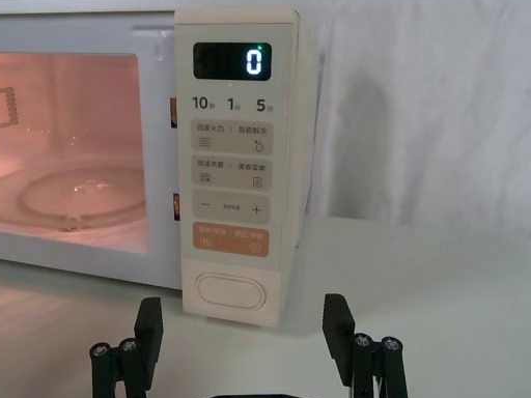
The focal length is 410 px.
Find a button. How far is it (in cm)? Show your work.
Position in the image: (225, 289)
Edge pixels: (195, 284), (265, 297)
Size in pixels = √((265 - 195)² + (297 - 284)²) = 71 px
Physical size ≈ 5.7 cm
Distance = focal length × physical size / size in pixels = 410 × 5.7 / 71 = 32.9 cm
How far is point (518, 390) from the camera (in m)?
0.29
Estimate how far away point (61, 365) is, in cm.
30.9
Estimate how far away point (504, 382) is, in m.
0.30
